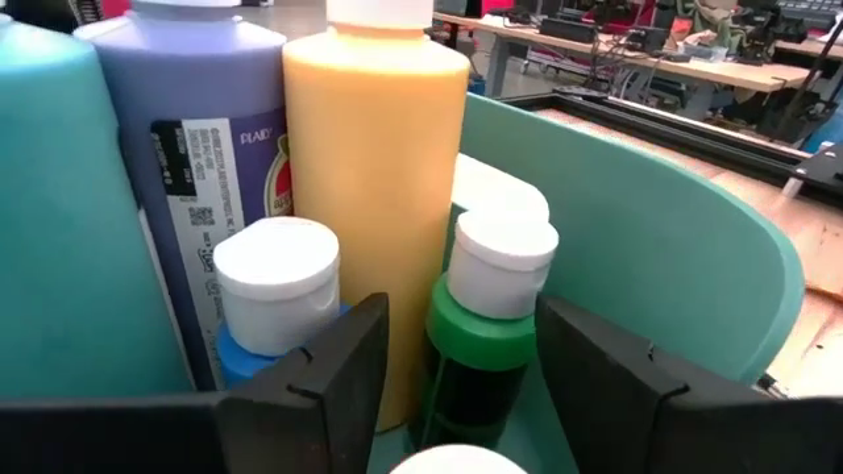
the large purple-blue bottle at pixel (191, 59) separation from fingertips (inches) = 3.4
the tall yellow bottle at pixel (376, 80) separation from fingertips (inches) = 2.4
